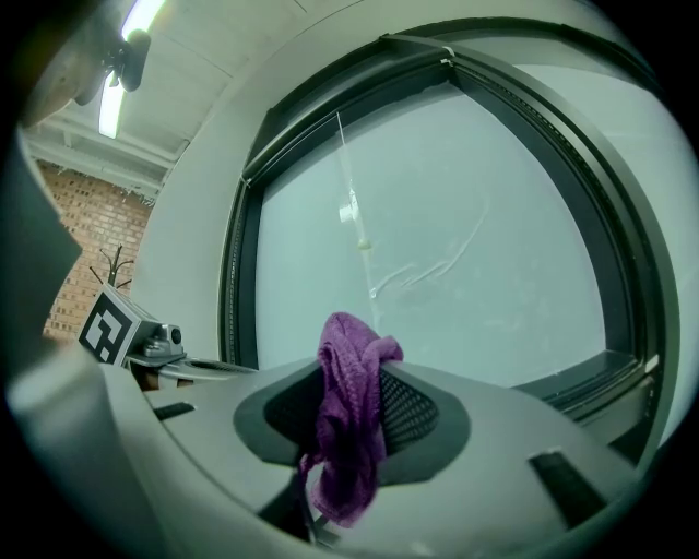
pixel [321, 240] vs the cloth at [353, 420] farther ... pixel [321, 240]
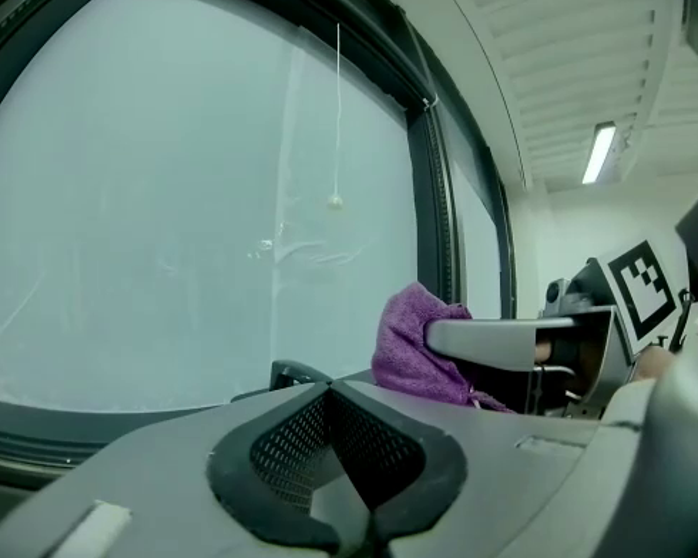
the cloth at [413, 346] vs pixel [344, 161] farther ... pixel [344, 161]
